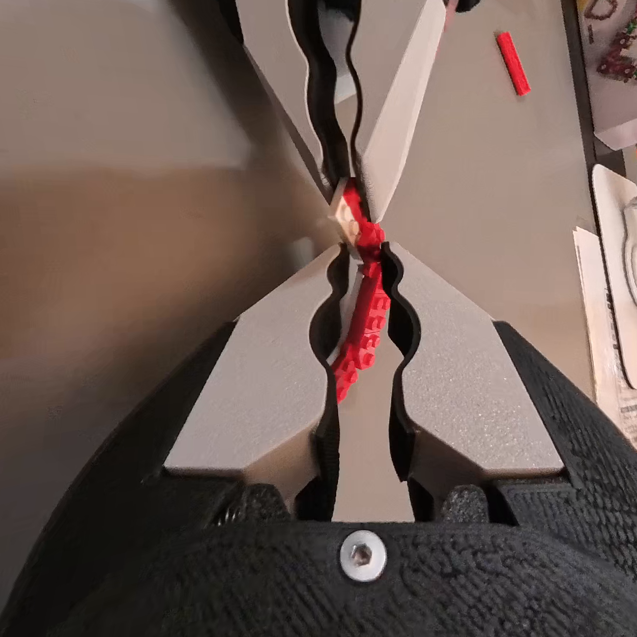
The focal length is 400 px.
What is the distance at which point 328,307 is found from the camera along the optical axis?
103 millimetres

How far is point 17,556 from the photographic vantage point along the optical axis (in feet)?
0.367

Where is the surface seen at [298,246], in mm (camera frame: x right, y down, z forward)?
(-7, -31, 161)

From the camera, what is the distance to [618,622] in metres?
0.044

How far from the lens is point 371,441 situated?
174 millimetres

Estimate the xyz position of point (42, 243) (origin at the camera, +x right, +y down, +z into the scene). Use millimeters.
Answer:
(-74, -22, 117)

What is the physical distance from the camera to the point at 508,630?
0.148 ft

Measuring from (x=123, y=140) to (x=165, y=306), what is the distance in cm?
5.4

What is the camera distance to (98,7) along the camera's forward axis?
127 millimetres

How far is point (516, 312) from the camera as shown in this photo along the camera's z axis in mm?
250

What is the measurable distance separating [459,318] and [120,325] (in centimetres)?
9.8

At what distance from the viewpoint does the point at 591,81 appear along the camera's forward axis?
37.1 cm

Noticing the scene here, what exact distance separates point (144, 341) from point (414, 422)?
0.298ft

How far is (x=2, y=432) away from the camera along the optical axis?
11.1 centimetres

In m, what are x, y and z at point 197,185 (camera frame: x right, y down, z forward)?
(-0.041, -0.048, 0.141)

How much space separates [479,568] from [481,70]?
0.309 meters
